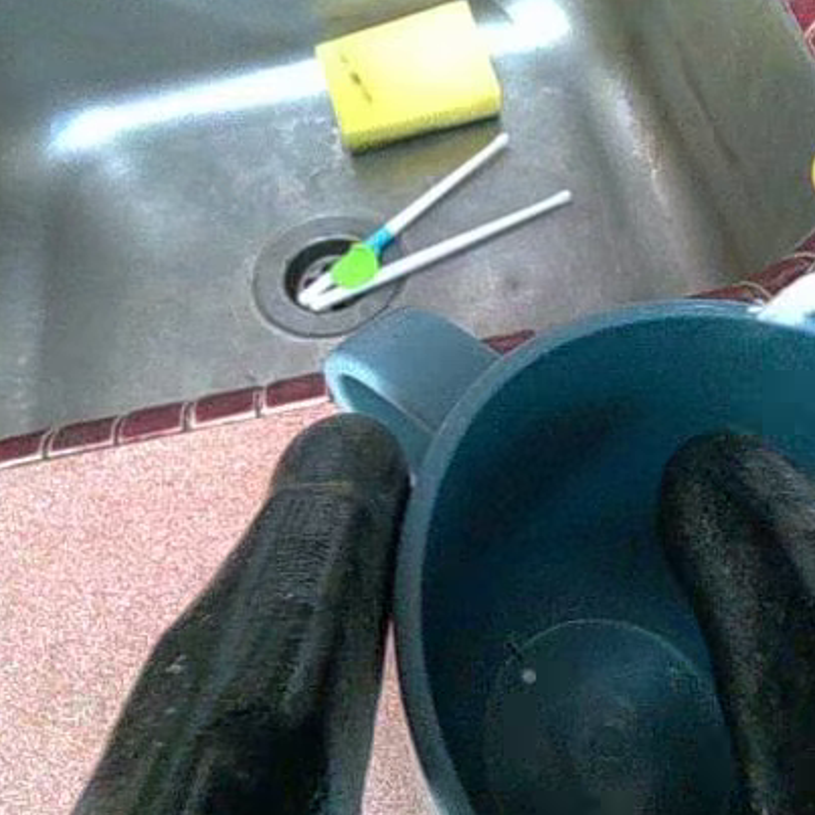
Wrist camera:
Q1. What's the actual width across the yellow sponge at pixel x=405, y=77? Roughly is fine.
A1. Probably around 95 mm.

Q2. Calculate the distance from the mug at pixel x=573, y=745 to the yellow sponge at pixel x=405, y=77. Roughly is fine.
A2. approx 421 mm

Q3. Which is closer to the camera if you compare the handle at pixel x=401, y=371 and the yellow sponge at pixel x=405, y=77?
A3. The handle.

